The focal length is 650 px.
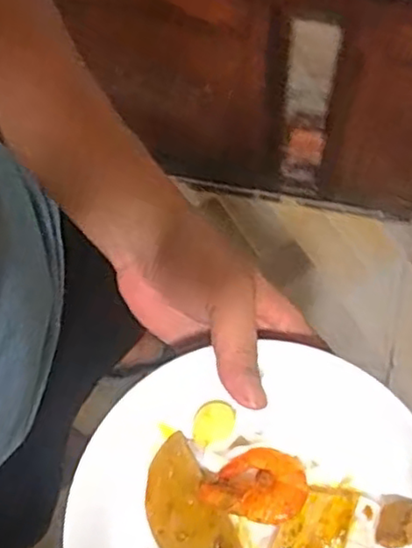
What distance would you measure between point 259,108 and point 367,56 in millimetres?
201

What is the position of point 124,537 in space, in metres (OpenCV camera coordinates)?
(-0.045, 0.149, 0.355)

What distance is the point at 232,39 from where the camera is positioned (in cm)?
102.7

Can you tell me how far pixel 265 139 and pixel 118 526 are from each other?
39.16 inches

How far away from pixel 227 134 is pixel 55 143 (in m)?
0.910

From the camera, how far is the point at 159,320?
378 mm

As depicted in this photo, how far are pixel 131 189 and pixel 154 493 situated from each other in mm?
169

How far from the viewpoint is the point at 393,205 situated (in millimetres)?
1385

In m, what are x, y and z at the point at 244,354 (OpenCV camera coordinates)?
(0.019, 0.041, 0.321)

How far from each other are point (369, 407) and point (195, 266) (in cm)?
11.6

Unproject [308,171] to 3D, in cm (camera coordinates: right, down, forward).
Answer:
(21.8, -21.2, 138.8)

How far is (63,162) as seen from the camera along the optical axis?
36.5 centimetres

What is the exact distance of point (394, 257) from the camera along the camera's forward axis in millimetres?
1387

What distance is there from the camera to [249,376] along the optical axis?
12.42 inches

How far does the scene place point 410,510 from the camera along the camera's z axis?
0.323 meters

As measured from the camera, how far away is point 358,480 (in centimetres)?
35.1

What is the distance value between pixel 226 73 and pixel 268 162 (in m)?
0.266

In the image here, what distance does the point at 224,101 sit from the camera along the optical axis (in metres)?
1.153
